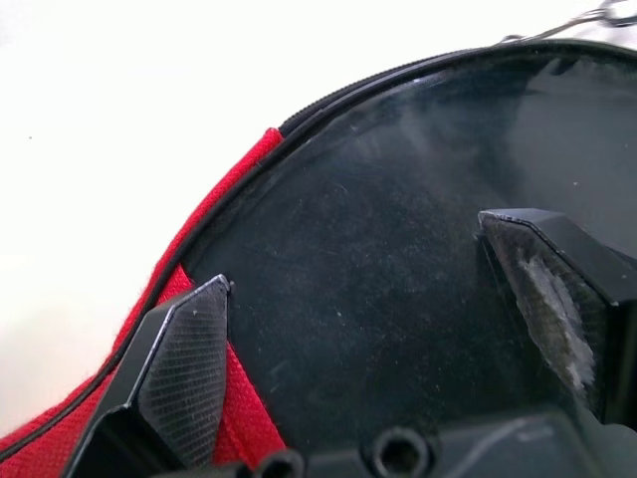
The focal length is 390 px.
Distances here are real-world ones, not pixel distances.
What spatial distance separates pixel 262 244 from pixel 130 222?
42mm

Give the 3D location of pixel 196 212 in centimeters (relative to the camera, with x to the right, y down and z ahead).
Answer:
(-3.4, -0.7, 11.3)

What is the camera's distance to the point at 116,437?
0.06 meters

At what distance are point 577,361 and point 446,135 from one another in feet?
0.23

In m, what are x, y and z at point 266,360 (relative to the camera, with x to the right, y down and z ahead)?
(-0.011, 0.029, 0.092)

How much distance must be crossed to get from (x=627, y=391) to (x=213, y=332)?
0.244ft

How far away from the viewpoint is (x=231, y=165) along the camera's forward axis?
0.12m

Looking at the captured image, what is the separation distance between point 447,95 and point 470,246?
0.05 meters

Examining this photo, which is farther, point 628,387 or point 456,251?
point 456,251

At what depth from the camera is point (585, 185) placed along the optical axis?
0.346 ft

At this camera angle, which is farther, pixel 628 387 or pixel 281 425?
pixel 281 425

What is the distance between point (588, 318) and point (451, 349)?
0.04 m

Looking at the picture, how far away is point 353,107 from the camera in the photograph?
0.12 m

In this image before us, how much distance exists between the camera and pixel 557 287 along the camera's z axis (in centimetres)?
6.7

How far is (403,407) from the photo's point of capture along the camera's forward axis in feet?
0.28

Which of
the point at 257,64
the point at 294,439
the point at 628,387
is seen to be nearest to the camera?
the point at 628,387

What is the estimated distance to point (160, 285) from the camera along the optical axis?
0.354 ft

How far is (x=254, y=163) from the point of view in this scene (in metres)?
0.11

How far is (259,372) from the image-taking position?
9.1cm

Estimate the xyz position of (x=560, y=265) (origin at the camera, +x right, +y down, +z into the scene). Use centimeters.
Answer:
(4.2, 0.5, 6.6)

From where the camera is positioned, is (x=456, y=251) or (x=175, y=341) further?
(x=456, y=251)

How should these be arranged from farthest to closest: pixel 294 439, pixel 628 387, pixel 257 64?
pixel 257 64 → pixel 294 439 → pixel 628 387

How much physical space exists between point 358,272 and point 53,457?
0.08 m
